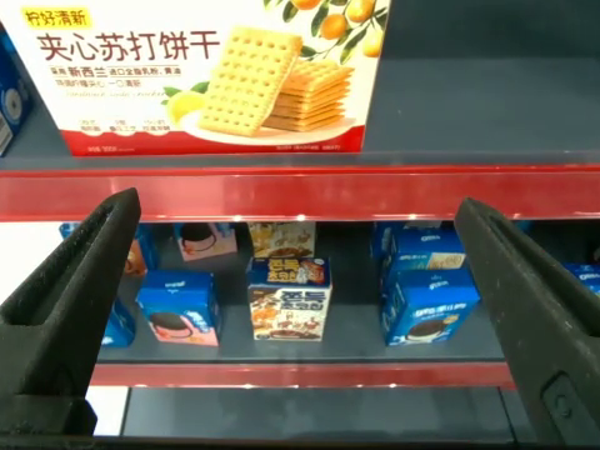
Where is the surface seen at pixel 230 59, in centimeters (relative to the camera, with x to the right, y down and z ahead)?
(-4.0, -9.4, 23.0)

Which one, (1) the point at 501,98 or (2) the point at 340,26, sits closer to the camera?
(2) the point at 340,26

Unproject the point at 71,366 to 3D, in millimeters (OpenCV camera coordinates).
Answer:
(-48, 30, 82)

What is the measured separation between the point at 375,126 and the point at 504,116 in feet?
0.333

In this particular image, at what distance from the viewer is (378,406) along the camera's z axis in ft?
3.060

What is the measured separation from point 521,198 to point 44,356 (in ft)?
1.044

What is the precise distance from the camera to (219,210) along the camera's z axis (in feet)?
0.978

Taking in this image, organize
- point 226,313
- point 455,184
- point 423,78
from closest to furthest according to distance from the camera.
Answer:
point 455,184
point 423,78
point 226,313

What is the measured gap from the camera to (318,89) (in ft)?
0.819

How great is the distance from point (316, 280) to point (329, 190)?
25.0 centimetres

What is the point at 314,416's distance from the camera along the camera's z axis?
0.891 metres

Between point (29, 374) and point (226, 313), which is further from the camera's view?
point (226, 313)

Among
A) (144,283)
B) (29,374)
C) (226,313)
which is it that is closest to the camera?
(29,374)

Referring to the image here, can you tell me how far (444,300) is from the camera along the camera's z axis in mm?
550

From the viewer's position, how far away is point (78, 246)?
0.318ft

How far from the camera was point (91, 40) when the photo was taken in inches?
8.46

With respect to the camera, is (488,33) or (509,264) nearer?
(509,264)

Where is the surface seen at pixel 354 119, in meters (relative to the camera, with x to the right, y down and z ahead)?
(0.034, -0.069, 0.271)

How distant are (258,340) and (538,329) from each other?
570mm

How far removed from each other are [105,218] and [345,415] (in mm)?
917

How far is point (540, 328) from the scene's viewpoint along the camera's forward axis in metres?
0.092

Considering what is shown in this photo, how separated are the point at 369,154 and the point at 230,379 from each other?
0.457 m

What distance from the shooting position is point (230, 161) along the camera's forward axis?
282 mm
